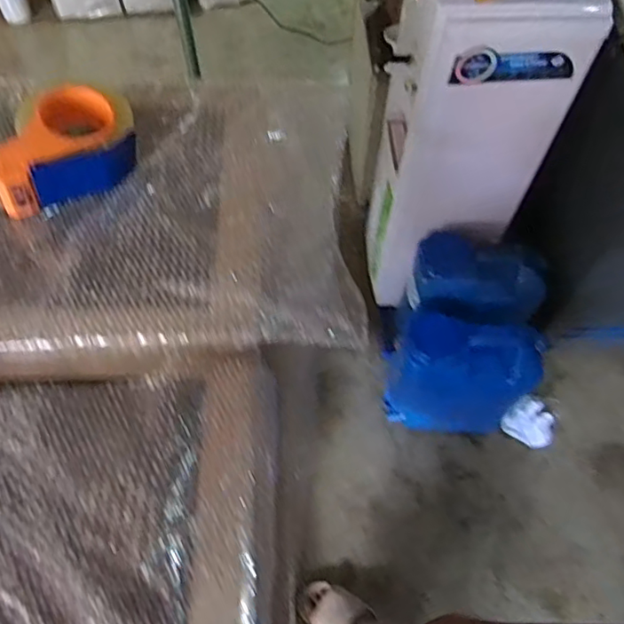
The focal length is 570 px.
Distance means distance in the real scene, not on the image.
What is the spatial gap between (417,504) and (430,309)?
534 millimetres

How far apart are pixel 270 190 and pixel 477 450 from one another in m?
1.141

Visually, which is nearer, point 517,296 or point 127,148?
point 127,148

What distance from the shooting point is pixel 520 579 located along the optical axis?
1.412 meters

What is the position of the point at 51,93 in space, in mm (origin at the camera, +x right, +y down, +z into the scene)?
(-282, -235, 622)

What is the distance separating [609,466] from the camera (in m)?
1.558

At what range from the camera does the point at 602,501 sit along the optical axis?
152.1 centimetres

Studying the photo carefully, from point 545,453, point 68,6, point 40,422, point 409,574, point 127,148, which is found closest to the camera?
point 40,422

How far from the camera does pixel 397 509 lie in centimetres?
147.1

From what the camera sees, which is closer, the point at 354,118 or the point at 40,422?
the point at 40,422

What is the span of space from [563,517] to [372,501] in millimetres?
506

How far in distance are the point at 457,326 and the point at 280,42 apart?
5.642 feet

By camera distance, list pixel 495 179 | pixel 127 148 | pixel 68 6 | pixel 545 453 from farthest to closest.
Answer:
pixel 68 6, pixel 545 453, pixel 495 179, pixel 127 148

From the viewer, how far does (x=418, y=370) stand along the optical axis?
4.363 ft

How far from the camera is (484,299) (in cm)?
141.6

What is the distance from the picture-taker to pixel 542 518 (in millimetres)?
1477

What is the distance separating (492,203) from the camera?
4.320 feet

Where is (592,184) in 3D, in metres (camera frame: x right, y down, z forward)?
(0.677, -0.308, 1.386)

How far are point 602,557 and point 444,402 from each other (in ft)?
1.908

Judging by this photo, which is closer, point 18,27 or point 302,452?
point 302,452

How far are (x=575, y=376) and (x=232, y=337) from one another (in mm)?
1367

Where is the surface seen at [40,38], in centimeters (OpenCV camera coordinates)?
(-112.5, -112.9, 238.9)

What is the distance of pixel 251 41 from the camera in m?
2.513
